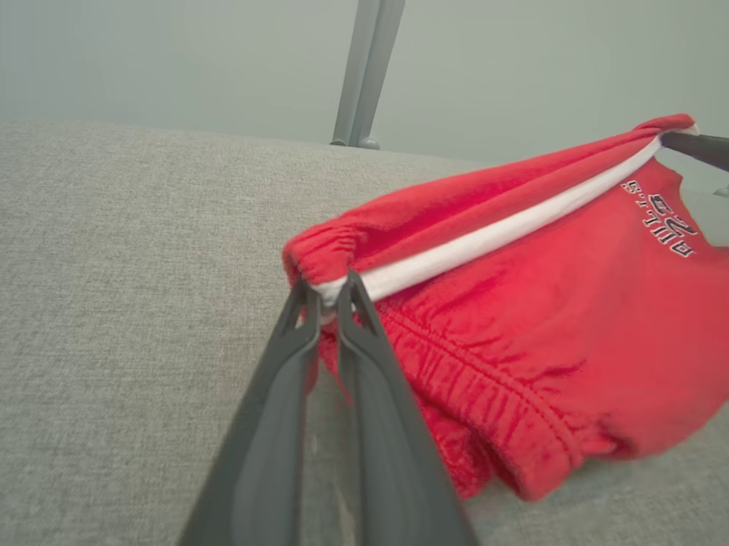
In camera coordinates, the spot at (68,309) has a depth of 0.135 m.
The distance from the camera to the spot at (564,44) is 0.636 m.
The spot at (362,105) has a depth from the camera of 0.622 m.
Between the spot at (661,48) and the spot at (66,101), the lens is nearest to the spot at (66,101).
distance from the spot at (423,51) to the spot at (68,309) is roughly 0.619 m
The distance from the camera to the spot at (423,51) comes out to 0.587 m.
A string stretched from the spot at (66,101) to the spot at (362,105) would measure 0.461 m.
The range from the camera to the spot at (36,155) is 0.206 m.
